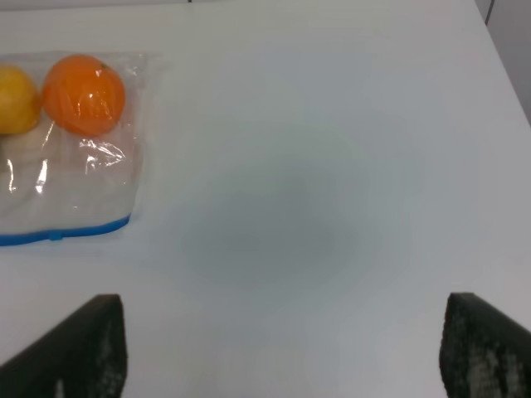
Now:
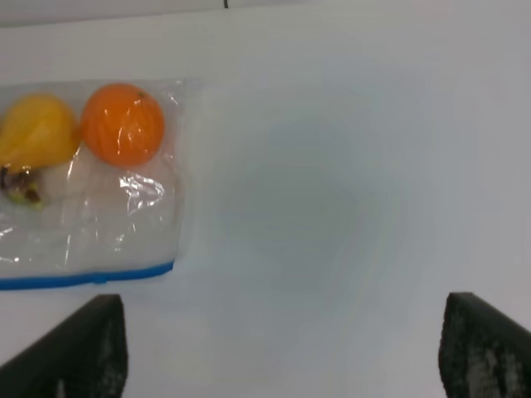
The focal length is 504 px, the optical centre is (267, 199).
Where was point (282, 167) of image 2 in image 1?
[237, 138]
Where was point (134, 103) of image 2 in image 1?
[96, 72]
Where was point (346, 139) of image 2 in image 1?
[297, 114]
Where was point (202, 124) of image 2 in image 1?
[162, 100]
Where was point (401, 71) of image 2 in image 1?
[349, 57]
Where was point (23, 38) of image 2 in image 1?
out of view
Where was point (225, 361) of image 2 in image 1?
[177, 306]
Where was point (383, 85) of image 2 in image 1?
[333, 68]
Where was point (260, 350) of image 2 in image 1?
[212, 295]
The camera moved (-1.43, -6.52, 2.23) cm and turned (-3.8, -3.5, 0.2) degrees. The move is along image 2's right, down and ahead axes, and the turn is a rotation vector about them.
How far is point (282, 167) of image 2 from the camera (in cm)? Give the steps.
In image 1: (237, 138)
Lens distortion: small
With the camera's turn undone = (237, 138) rotated by (3.8, 3.5, -0.2) degrees = (267, 104)
Disparity in y = 104 − 167 = -63 px
Pixels from centre = 104 − 199 = -95 px
Depth = (focal length × move down − pixels from centre × move ahead) ÷ disparity = (504 × (-6.52) − (-95) × 2.23) ÷ (-63) = (-3286.08 − (-211.85)) ÷ (-63) = -3074.23 ÷ (-63) = 48.8 cm
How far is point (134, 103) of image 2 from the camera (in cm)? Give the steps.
In image 1: (96, 72)
Lens distortion: small
With the camera's turn undone = (96, 72) rotated by (3.8, 3.5, -0.2) degrees = (126, 39)
Disparity in y = 39 − 103 = -64 px
Pixels from centre = 39 − 199 = -160 px
Depth = (focal length × move down − pixels from centre × move ahead) ÷ disparity = (504 × (-6.52) − (-160) × 2.23) ÷ (-64) = (-3286.08 − (-356.8)) ÷ (-64) = -2929.28 ÷ (-64) = 45.8 cm
